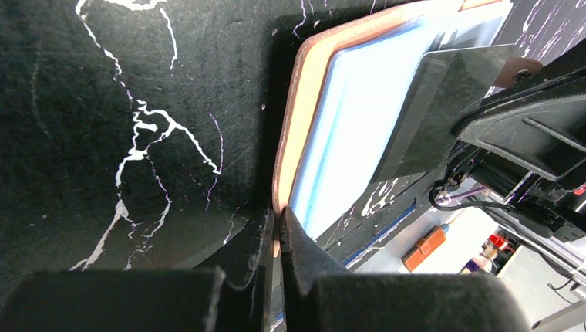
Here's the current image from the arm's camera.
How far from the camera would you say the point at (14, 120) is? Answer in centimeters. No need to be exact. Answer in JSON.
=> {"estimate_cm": 6}
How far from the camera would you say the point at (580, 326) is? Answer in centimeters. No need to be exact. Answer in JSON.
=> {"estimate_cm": 77}
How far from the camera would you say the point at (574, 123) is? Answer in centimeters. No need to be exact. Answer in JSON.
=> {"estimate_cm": 20}
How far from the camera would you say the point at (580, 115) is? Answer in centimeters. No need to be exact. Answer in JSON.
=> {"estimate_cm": 19}
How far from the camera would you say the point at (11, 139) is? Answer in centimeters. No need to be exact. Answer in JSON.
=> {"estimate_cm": 6}
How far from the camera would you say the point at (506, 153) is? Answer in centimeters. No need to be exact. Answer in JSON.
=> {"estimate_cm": 20}
